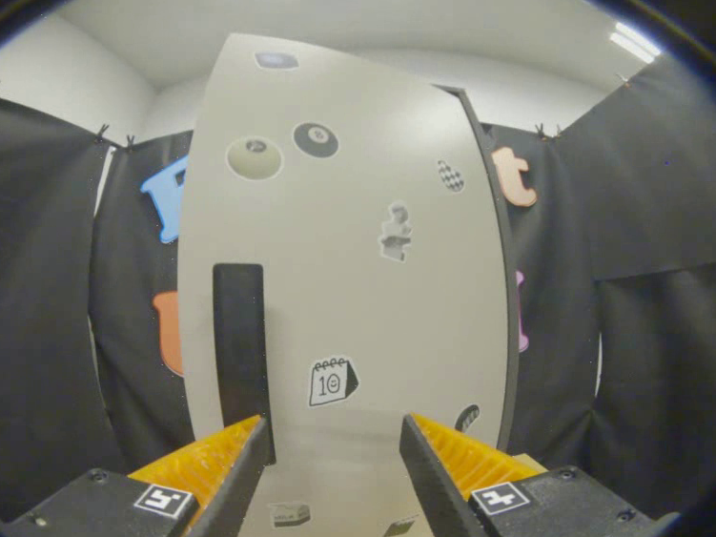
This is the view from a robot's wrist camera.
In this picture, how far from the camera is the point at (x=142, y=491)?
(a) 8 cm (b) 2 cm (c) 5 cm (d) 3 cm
c

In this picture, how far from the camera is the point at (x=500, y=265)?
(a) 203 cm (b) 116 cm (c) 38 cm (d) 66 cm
c

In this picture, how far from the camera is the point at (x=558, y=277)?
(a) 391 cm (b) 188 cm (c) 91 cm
c

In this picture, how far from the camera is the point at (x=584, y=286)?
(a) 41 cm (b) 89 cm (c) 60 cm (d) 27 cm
b

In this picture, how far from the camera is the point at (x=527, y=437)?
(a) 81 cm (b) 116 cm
a

